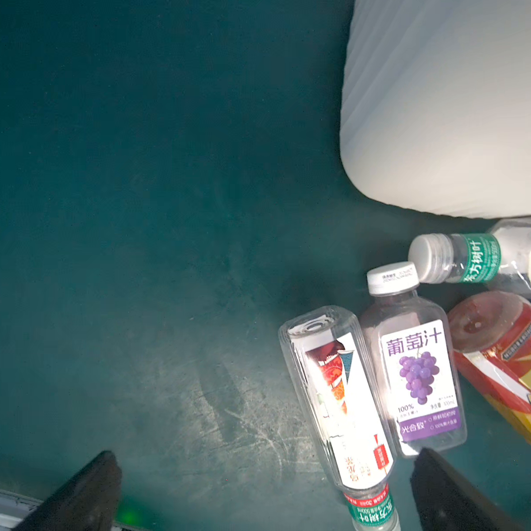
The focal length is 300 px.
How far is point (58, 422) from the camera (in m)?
0.265
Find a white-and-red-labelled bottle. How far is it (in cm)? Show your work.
Location: (337, 404)
Opposite edges: (312, 435), (379, 413)
Apparent size = sqrt((379 - 312)^2 + (435 - 413)^2) = 71 px
Physical size ≈ 5.4 cm
Depth = focal length * physical size / apparent size = 300 * 5.4 / 71 = 22.8 cm
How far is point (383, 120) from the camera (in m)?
0.177
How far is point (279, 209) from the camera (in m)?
0.267
